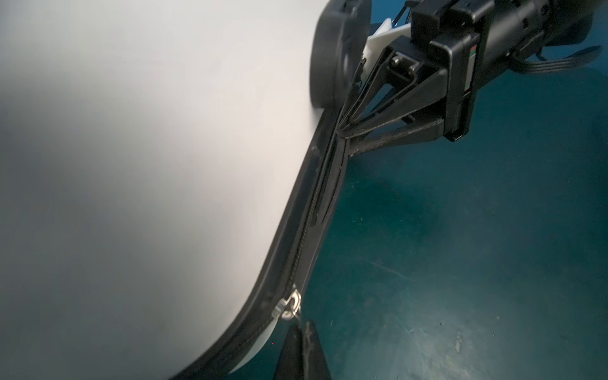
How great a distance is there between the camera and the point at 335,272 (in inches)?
7.70

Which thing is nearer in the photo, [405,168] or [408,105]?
[408,105]

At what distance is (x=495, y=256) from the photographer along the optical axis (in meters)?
0.203

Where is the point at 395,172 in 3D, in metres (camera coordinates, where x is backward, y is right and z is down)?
(-0.253, 0.113, -0.032)

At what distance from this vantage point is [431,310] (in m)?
0.180

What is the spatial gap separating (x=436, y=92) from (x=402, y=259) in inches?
5.26

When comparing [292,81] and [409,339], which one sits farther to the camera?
[409,339]

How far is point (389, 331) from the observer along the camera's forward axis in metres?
0.172

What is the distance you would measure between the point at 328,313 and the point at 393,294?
5.9cm

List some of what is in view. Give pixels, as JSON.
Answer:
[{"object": "silver zipper slider", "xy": [290, 304]}]

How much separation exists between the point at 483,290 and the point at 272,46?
0.791ft

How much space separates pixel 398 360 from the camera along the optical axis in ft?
0.535

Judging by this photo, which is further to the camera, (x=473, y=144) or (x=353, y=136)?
(x=473, y=144)

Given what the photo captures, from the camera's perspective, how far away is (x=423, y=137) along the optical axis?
169 millimetres

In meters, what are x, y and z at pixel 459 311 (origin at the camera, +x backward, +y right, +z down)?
(-0.179, 0.134, 0.087)

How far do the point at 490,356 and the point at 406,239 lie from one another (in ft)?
0.326

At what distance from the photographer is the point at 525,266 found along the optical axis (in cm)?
19.8

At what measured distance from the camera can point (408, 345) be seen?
168mm
